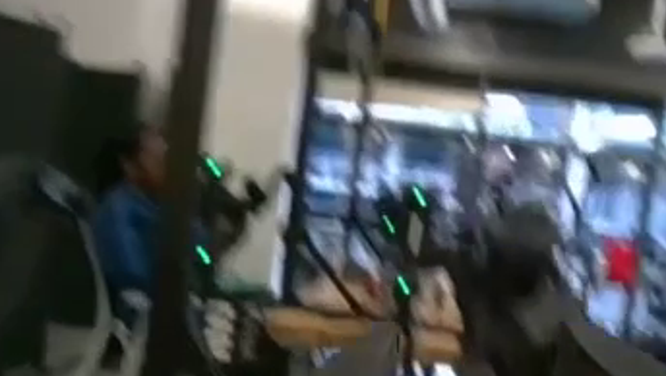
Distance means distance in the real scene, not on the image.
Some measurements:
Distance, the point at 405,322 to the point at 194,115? 122.6 centimetres.
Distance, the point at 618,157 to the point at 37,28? 332.0 centimetres.
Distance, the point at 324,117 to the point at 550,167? 150.0 centimetres.
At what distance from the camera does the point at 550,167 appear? 400.8 centimetres.
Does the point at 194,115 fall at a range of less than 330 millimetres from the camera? No.
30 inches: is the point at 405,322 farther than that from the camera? Yes.
